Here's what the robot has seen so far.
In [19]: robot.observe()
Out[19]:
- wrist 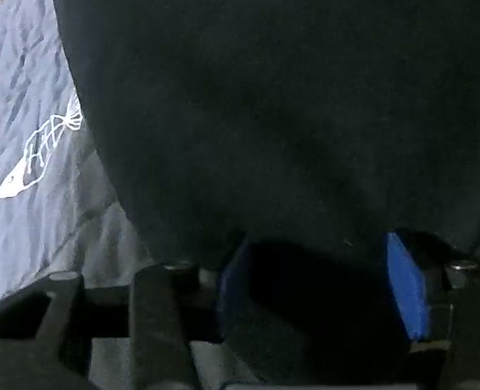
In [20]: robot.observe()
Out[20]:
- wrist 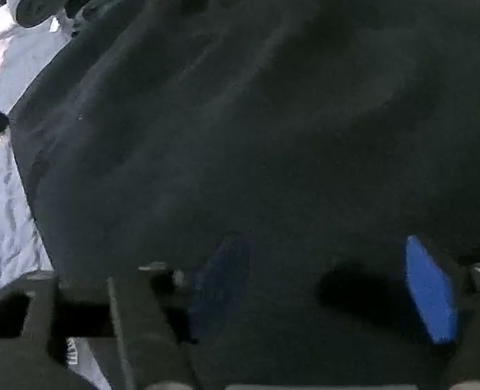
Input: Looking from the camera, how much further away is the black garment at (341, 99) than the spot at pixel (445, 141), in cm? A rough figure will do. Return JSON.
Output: {"result_cm": 5}
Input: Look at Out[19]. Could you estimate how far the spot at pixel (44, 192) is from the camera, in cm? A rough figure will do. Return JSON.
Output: {"result_cm": 39}
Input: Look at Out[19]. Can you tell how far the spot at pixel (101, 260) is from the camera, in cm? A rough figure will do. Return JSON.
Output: {"result_cm": 31}
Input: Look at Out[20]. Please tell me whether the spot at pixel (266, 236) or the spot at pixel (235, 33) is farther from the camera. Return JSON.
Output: {"result": "spot at pixel (235, 33)"}
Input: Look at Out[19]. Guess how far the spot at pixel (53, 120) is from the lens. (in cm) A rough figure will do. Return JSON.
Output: {"result_cm": 43}
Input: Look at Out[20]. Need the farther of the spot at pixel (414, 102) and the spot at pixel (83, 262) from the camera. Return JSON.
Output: {"result": "spot at pixel (83, 262)"}
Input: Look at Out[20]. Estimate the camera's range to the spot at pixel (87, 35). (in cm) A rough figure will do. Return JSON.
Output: {"result_cm": 49}
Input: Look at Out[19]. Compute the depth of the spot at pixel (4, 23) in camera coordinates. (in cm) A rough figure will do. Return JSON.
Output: {"result_cm": 68}
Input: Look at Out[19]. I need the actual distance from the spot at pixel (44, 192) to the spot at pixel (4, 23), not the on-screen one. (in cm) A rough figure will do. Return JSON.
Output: {"result_cm": 43}
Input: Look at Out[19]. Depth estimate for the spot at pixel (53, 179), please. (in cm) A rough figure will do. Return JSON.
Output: {"result_cm": 39}
